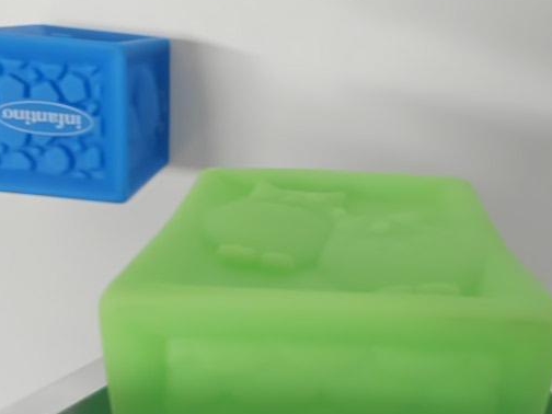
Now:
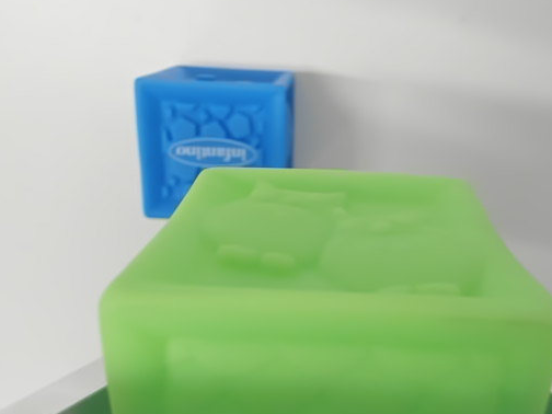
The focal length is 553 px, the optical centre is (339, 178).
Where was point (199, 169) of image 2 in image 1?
[30, 135]
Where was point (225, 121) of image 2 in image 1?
[57, 82]
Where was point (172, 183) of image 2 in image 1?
[0, 151]
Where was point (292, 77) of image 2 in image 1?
[165, 44]
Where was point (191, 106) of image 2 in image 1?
[19, 63]
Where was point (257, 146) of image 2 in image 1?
[95, 113]
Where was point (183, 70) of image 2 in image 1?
[41, 28]
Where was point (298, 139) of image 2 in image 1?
[174, 115]
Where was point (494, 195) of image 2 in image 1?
hidden
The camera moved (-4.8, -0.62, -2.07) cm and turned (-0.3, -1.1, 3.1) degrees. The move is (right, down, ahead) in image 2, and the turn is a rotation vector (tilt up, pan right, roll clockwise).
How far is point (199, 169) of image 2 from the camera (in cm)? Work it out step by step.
Same point in image 1: (30, 135)
Lens distortion: small
Without the rotation = (30, 135) rotated by (0.3, 1.1, -3.1) degrees = (42, 149)
Shift in x = 42 − 199 = -157 px
Pixels from centre = 42 − 339 = -297 px
Depth = (focal length × move right − pixels from centre × move ahead) ÷ shift = (553 × (-4.8) − (-297) × (-2.07)) ÷ (-157) = (-2654.4 − 614.79) ÷ (-157) = -3269.19 ÷ (-157) = 20.8 cm
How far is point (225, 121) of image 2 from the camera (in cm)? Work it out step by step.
Same point in image 1: (57, 82)
Lens distortion: small
Without the rotation = (57, 82) rotated by (0.3, 1.1, -3.1) degrees = (65, 95)
Shift in x = 65 − 225 = -160 px
Pixels from centre = 65 − 339 = -274 px
Depth = (focal length × move right − pixels from centre × move ahead) ÷ shift = (553 × (-4.8) − (-274) × (-2.07)) ÷ (-160) = (-2654.4 − 567.18) ÷ (-160) = -3221.58 ÷ (-160) = 20.1 cm
